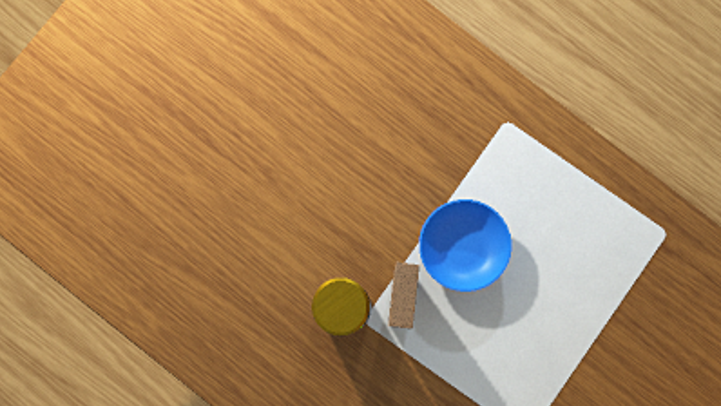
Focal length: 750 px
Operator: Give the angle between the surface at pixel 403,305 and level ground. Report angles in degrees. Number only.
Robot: 0
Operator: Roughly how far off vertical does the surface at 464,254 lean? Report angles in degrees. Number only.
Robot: 90
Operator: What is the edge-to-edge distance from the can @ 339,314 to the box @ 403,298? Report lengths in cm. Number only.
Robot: 3
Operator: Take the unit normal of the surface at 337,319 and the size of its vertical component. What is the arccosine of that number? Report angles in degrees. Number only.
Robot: 0
